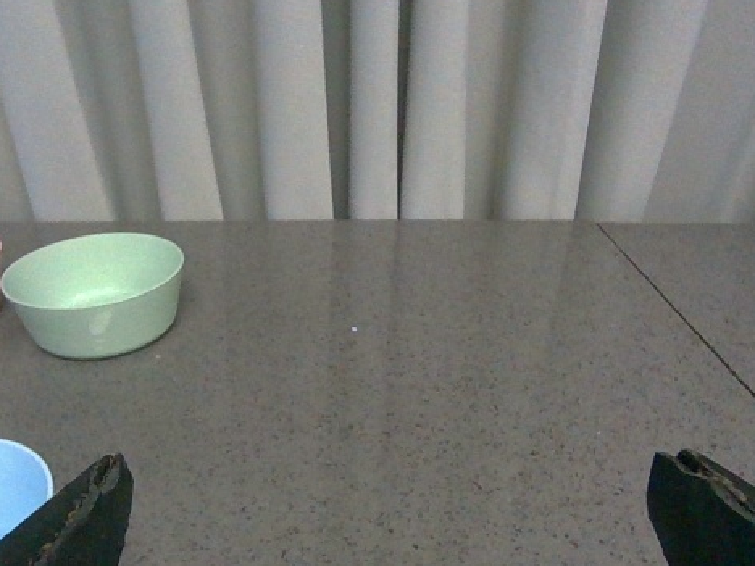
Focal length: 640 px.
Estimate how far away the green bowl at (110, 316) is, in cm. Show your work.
True size ≈ 10.0 cm
Edge pixels: (12, 304), (177, 288)
Size in the image = √((177 − 12)² + (304 − 288)²) = 166 px
Depth = focal length × true size ÷ size in the image = 640 × 10.0 ÷ 166 = 38.6 cm
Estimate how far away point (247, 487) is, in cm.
31.2
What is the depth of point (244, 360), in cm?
41.0
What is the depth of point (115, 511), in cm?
9.4
